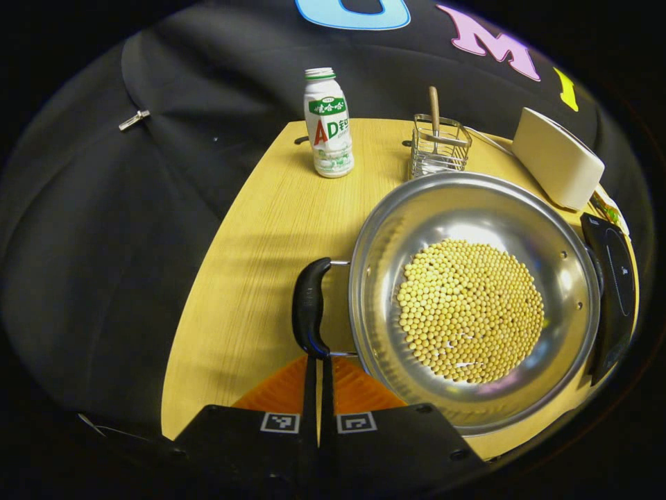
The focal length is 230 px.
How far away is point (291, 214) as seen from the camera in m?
0.29

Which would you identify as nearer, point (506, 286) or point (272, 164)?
point (506, 286)

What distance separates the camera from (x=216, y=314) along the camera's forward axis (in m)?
0.21

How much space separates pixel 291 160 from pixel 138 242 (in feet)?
1.52

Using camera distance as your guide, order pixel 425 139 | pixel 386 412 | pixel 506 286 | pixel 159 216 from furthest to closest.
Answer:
1. pixel 159 216
2. pixel 425 139
3. pixel 506 286
4. pixel 386 412

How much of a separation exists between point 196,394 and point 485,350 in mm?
293

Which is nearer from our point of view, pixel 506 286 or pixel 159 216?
pixel 506 286

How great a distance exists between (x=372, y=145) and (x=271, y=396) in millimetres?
453

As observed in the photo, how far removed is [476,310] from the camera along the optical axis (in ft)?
0.60

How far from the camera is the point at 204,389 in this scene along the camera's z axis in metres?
0.15

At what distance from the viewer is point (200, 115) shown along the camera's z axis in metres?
0.44

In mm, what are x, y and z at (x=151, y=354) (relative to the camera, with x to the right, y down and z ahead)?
(-494, 324, 393)

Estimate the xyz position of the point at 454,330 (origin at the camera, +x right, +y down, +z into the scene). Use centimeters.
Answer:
(11.4, 8.5, 17.5)

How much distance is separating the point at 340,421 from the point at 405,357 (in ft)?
0.41

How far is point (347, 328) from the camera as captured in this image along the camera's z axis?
0.648ft

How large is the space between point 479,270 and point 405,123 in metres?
0.46

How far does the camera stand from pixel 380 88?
0.46 metres

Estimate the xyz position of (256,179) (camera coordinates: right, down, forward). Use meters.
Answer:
(-0.127, -0.135, 0.345)

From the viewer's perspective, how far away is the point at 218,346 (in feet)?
0.61

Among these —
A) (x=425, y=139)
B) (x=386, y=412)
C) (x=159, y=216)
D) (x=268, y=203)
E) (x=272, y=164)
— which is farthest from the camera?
(x=159, y=216)

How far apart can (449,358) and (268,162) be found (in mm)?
430

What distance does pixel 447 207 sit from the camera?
8.62 inches

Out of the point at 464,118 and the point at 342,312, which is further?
the point at 464,118
